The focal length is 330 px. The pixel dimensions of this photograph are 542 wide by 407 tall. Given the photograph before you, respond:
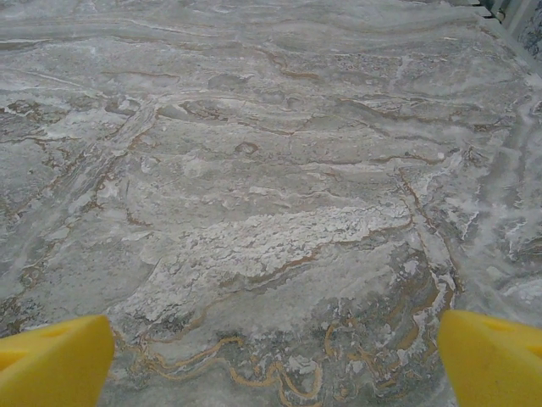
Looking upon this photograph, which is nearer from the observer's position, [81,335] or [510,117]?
[81,335]

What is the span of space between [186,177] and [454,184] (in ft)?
0.52

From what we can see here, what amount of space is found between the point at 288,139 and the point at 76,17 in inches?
10.87

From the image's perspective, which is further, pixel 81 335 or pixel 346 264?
pixel 346 264

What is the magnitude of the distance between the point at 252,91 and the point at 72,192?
14.1 cm

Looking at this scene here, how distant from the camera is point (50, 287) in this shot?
0.522 feet

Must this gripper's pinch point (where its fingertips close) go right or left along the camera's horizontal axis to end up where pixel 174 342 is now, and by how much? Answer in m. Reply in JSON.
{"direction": "left", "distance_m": 0.044}

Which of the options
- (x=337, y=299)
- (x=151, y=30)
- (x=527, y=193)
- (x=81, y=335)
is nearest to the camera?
(x=81, y=335)

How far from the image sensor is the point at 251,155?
0.690ft

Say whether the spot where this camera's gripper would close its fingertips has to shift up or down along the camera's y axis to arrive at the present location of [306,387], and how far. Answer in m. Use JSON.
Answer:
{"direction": "down", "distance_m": 0.038}

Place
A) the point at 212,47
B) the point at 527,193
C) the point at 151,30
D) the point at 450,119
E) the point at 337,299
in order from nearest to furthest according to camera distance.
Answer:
the point at 337,299, the point at 527,193, the point at 450,119, the point at 212,47, the point at 151,30

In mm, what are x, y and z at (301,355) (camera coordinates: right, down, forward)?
(12, 64, 139)

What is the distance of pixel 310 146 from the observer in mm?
214

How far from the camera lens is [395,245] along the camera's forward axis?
17.0 centimetres

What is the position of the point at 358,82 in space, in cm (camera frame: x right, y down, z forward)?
(6.7, -9.4, 25.6)

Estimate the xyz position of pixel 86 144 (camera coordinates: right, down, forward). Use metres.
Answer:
(-0.123, -0.039, 0.218)

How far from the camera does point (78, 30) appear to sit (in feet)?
1.02

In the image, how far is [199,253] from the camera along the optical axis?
16.9 centimetres

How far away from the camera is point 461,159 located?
205 millimetres

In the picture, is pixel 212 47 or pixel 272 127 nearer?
pixel 272 127

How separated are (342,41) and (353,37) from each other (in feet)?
0.04

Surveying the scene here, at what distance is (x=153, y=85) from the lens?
0.26m

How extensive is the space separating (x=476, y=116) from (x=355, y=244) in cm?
14.3

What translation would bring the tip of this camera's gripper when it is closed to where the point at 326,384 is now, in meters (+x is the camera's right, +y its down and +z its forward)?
(0.021, 0.037, 0.039)

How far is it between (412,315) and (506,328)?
75 mm

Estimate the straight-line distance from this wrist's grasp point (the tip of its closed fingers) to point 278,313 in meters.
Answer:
0.06

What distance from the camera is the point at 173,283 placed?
0.523ft
